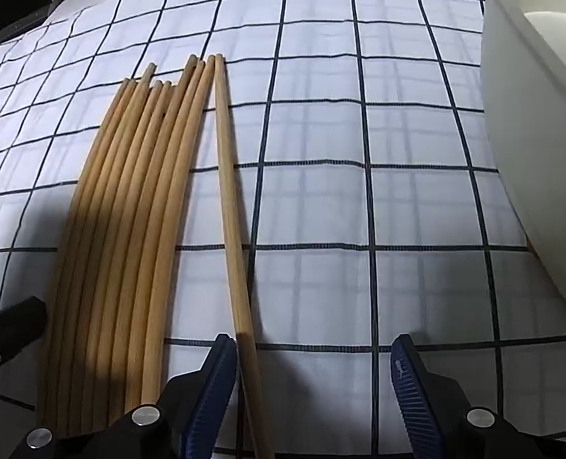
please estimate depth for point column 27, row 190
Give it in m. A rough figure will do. The depth is 0.19 meters.
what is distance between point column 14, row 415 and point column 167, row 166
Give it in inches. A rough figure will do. They're about 6 inches apart.
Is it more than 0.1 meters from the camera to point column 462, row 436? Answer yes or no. No.
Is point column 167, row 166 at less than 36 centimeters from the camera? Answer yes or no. Yes.
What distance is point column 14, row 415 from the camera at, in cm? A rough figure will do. It's 13 centimeters away.
